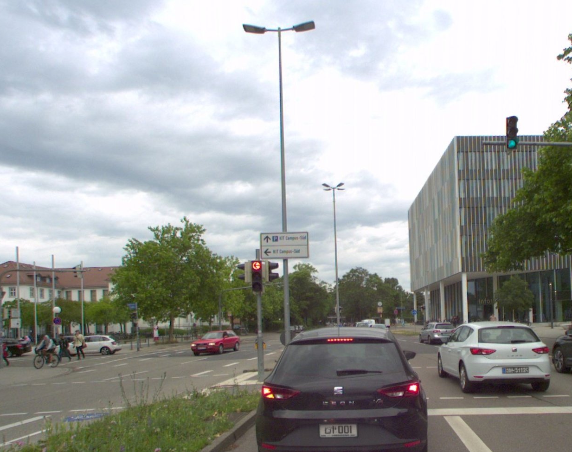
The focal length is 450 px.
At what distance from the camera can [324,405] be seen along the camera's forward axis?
3.87m

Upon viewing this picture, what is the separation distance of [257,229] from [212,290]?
1344 inches

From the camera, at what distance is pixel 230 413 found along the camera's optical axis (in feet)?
21.8

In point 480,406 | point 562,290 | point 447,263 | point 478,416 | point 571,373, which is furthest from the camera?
point 447,263

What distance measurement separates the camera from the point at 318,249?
16448mm

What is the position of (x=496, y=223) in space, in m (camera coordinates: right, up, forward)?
(10.38, 0.24, 21.18)

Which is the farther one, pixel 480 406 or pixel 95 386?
pixel 95 386

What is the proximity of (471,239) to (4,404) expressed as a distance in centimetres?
6210

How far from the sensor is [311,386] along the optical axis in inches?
156

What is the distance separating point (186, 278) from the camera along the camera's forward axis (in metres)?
44.5

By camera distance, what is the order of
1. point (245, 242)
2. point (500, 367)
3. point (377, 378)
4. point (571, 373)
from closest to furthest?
point (377, 378), point (500, 367), point (571, 373), point (245, 242)

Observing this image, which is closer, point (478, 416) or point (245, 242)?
point (478, 416)

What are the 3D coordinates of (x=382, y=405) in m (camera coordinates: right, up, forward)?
(0.88, -1.60, 3.83)

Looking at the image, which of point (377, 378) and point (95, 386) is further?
point (95, 386)

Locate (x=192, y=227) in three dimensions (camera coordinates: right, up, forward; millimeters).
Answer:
(-9225, -427, 49633)

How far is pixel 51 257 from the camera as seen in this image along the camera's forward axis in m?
53.6

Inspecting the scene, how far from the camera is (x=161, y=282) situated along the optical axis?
4423cm

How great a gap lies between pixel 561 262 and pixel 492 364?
212ft

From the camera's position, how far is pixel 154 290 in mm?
43328

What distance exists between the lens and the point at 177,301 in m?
44.3

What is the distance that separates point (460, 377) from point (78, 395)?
959 centimetres

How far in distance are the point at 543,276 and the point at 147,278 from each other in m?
64.7

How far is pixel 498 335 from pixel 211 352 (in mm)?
24088
